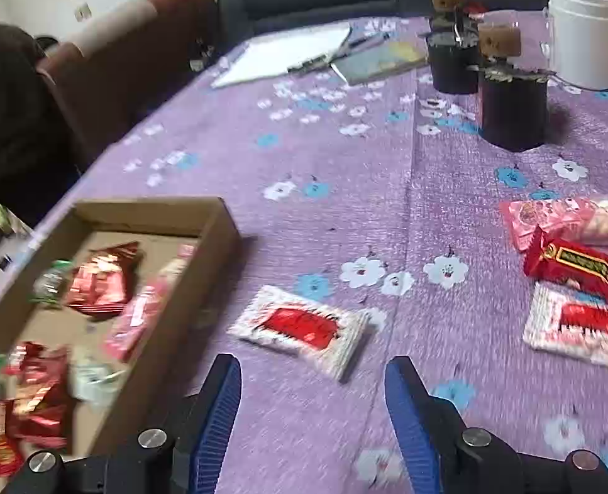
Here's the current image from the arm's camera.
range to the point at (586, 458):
0.059 m
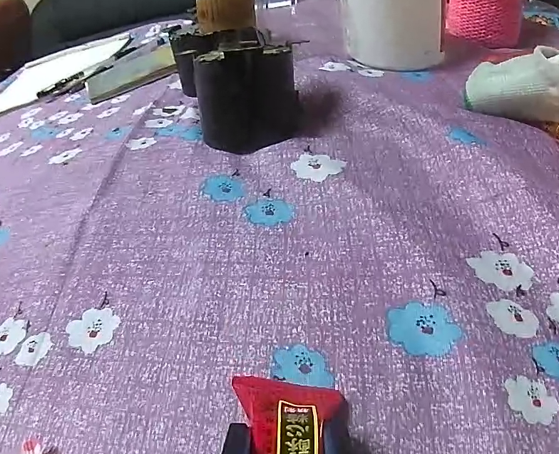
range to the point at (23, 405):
0.139 m
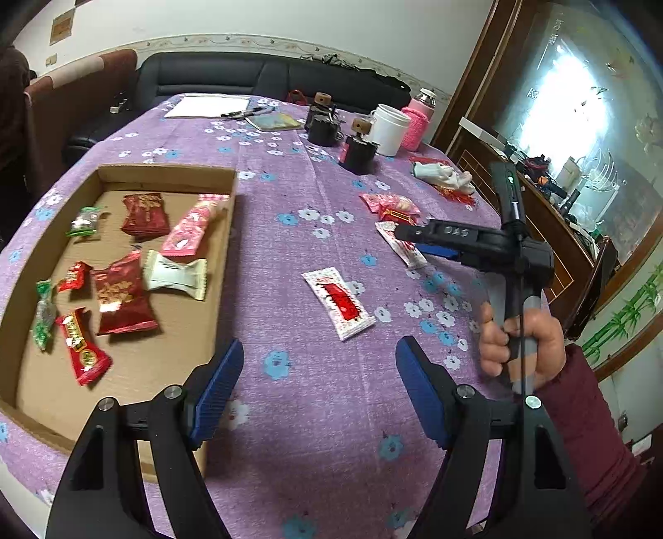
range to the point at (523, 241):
0.163 m
